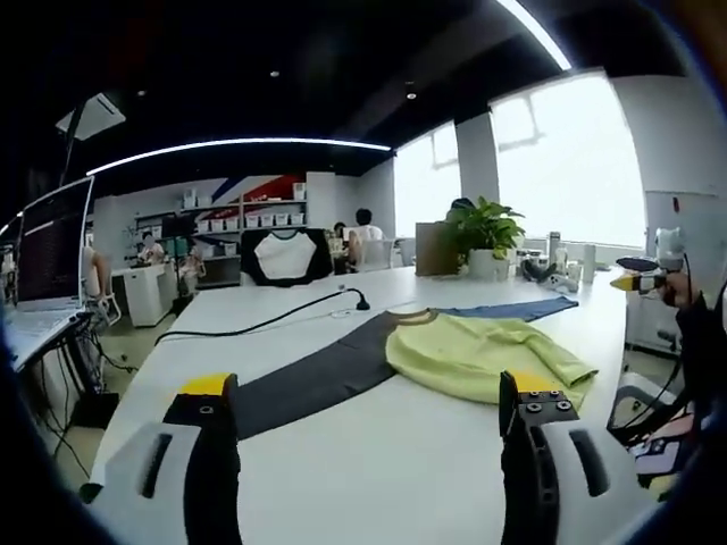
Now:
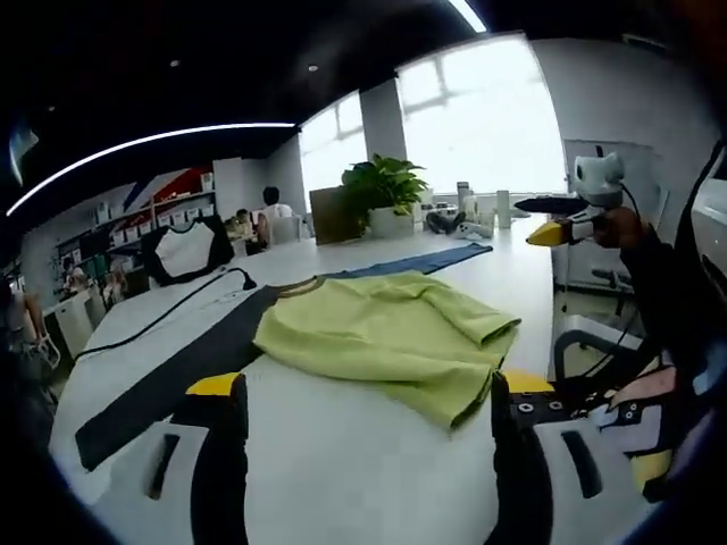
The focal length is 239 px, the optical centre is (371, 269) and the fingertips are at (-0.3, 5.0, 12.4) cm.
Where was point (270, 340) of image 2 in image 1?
[407, 363]
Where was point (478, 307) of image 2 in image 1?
[568, 356]
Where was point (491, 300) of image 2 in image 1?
[577, 351]
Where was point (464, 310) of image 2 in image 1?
[557, 358]
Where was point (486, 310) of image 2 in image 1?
[574, 360]
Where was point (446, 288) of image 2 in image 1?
[545, 338]
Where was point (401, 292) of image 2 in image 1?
[511, 337]
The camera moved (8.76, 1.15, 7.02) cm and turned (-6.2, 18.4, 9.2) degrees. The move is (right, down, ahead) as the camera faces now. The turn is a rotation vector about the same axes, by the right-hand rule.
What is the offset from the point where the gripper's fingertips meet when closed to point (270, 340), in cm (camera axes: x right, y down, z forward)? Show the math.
Same point in image 1: (407, 363)
Lens distortion: too large to triangulate
Depth ≈ 27.6 cm
Right of the camera ≈ -12.8 cm
Down from the camera ≈ 9.0 cm
Offset = (right, down, depth) − fingertips = (-12.8, 9.0, 27.6) − (-0.3, 5.0, 12.4) = (-12.5, 4.0, 15.2) cm
Between the fingers? no
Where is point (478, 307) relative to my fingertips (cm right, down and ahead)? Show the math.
Same point in image 1: (568, 356)
Lens distortion: too large to triangulate
Depth ≈ 29.4 cm
Right of the camera ≈ 14.3 cm
Down from the camera ≈ 5.0 cm
Offset = (right, down, depth) − fingertips = (14.3, 5.0, 29.4) − (-0.3, 5.0, 12.4) = (14.6, 0.0, 17.0) cm
Between the fingers? no
